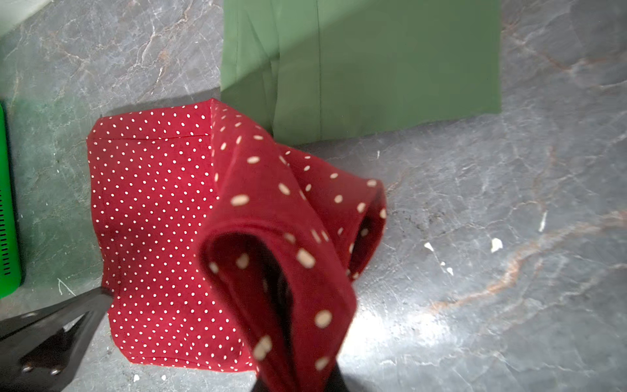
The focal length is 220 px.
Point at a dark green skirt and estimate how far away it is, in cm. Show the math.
Pixel: (390, 68)
Opposite edges: (220, 72), (499, 72)
Apparent size = 499 - 220 = 279 px
Physical size: about 24.1 cm
Depth = focal length * physical size / apparent size = 220 * 24.1 / 279 = 19.0 cm
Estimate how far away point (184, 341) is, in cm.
24.5
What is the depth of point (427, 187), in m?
0.185
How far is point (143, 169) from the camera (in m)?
0.259
